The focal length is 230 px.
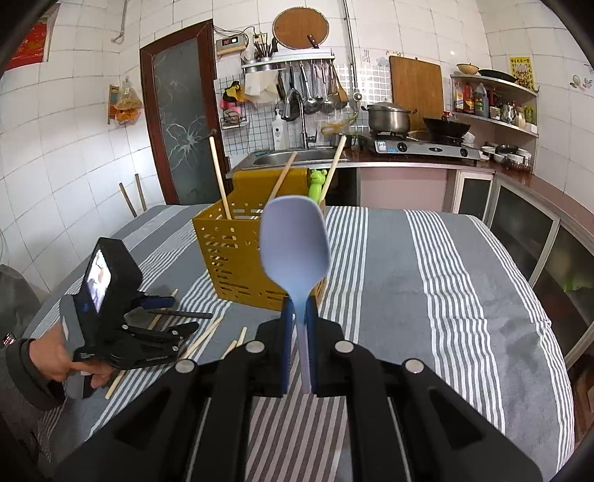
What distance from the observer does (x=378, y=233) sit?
41.9cm

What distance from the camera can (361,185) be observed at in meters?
1.046

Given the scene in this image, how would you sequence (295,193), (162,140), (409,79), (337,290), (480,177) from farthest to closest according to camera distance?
(162,140) → (409,79) → (480,177) → (337,290) → (295,193)

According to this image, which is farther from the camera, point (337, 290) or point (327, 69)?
point (327, 69)

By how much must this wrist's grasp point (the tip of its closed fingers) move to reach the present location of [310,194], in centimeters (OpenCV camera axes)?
(1.4, -9.5, 13.4)

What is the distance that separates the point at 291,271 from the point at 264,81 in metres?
1.405

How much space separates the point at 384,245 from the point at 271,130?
1.312 metres

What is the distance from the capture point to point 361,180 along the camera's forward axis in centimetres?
102.8

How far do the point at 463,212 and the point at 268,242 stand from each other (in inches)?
55.16

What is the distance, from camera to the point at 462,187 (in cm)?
99.7

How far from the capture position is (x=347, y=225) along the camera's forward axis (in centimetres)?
45.5

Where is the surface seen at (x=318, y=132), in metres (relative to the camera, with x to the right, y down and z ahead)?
(0.133, -0.717, 1.343)

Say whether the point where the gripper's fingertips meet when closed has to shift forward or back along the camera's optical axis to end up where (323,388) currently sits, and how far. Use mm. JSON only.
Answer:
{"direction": "back", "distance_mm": 63}

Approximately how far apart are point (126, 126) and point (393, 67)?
2.078 meters

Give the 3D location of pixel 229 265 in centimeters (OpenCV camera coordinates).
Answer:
(-8.4, 2.7, 27.1)

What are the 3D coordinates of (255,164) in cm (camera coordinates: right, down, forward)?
(-22.4, -43.0, 116.4)

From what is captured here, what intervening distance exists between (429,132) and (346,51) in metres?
0.772

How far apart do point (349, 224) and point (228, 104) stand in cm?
126.9

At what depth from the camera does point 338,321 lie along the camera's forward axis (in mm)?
262

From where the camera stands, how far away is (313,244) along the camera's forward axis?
0.358ft

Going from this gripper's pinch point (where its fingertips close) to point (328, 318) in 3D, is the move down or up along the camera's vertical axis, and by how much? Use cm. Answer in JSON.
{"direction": "down", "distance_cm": 5.6}

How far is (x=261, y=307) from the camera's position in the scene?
29.2 cm

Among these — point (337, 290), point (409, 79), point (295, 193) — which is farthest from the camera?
point (409, 79)

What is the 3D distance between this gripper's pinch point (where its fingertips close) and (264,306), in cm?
17.2

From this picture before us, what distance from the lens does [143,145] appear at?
1.404 m

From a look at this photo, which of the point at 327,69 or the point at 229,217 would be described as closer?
the point at 229,217

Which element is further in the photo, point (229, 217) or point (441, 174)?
point (441, 174)
